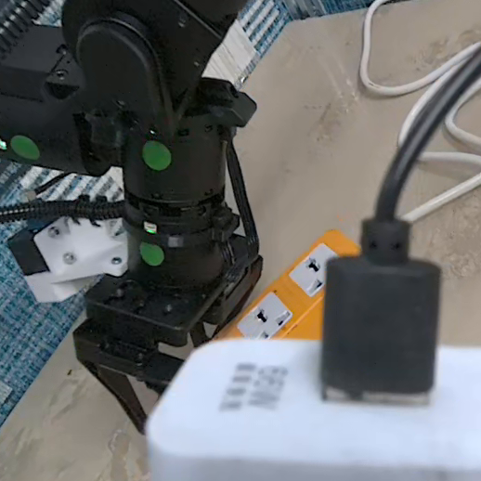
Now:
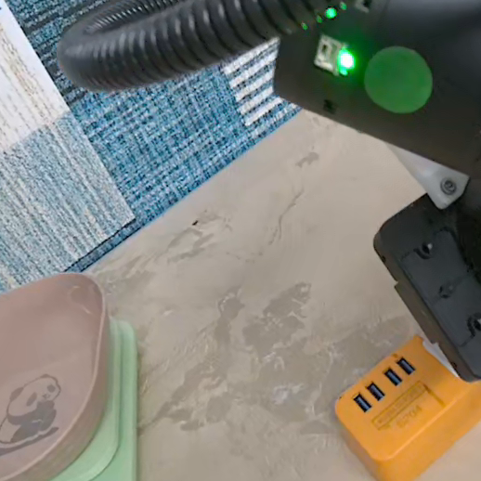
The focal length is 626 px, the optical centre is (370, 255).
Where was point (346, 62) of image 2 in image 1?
moved
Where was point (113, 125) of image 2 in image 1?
out of view
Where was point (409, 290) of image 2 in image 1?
moved
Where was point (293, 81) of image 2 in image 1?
moved
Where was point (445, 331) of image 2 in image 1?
moved
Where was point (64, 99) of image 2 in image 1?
out of view
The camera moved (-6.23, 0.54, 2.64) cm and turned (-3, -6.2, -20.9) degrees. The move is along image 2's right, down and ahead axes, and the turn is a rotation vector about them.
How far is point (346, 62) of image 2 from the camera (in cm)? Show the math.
Match in image 1: it moved, so can't triangulate
Depth by eye ~ 13.8 cm
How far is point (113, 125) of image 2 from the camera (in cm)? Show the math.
Match in image 1: out of view, so can't triangulate
Depth by eye ~ 54.3 cm
